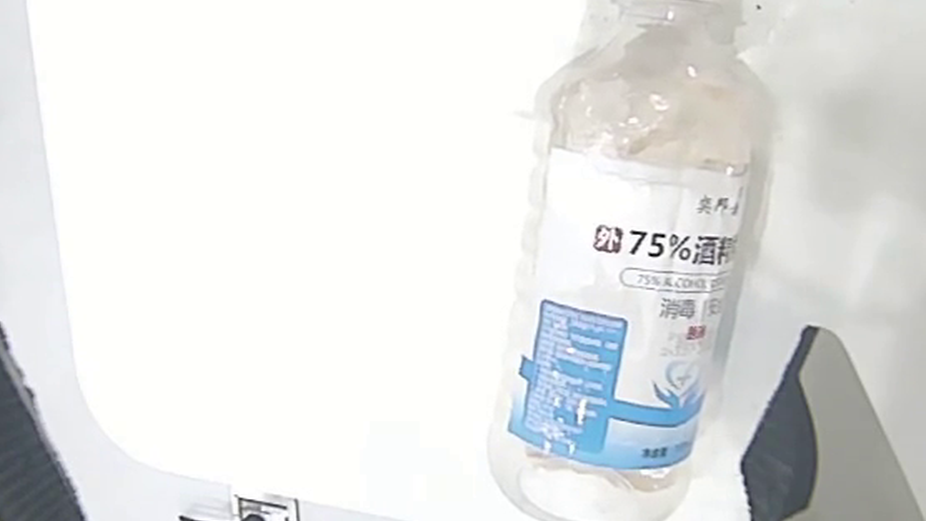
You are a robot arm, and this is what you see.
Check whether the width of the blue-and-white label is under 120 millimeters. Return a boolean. true
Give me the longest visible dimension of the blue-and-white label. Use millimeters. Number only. 87
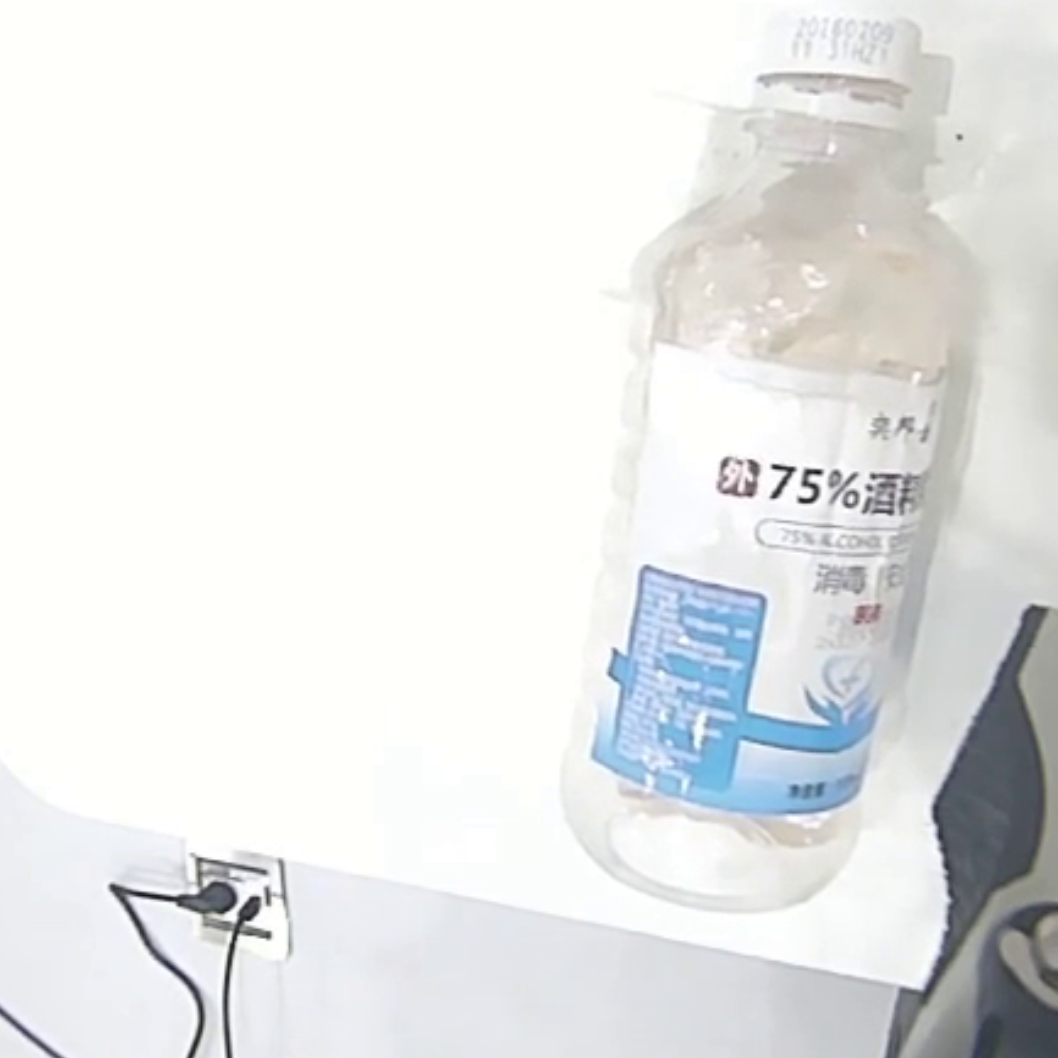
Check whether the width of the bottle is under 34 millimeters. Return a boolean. false
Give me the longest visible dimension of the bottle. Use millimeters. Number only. 176
